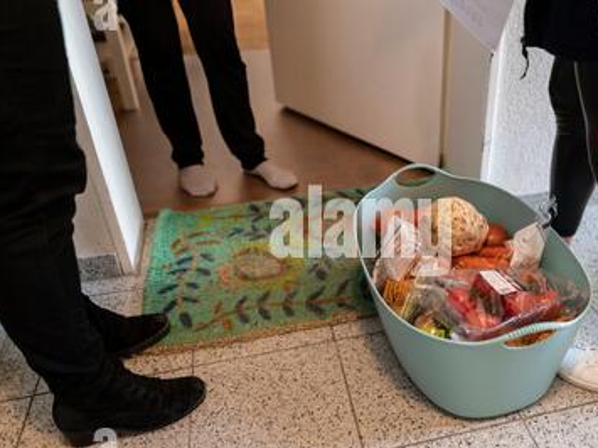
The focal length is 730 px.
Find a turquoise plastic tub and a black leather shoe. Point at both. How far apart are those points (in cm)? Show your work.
Turquoise plastic tub: at (491, 359), depth ≈ 126.7 cm
Black leather shoe: at (128, 406), depth ≈ 132.8 cm
Gap in the image plane ≈ 65.3 cm
Depth gap = 132.8 − 126.7 = 6.1 cm
Total distance = √(gap in the image plane² + depth gap²) = √(65.3² + 6.1²) = 65.6 cm
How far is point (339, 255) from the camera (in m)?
1.853
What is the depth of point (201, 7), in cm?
190.9
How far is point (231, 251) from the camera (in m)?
1.880
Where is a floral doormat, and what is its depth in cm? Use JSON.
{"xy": [245, 278], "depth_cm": 177.2}
